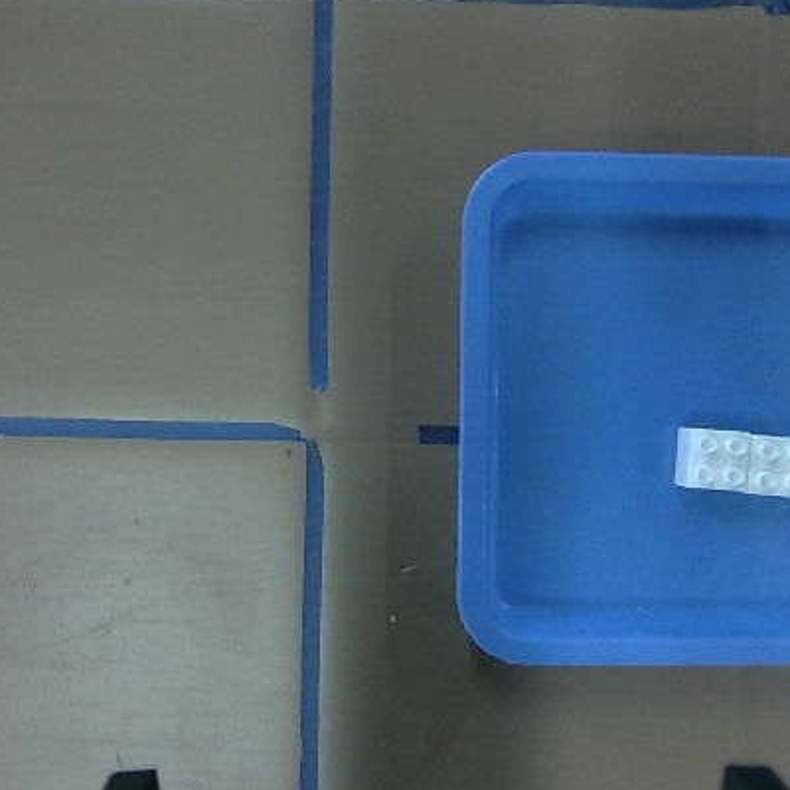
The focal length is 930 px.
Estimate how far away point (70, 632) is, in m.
0.501
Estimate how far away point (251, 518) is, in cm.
49.9
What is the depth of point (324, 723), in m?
0.511
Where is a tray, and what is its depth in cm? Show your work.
Position in the image: (488, 368)
Opposite edges: (728, 157), (728, 664)
Apparent size = 664 - 157 = 507 px
Physical size: about 25.9 cm
Distance from the camera = focal length * physical size / apparent size = 930 * 25.9 / 507 = 47.5 cm
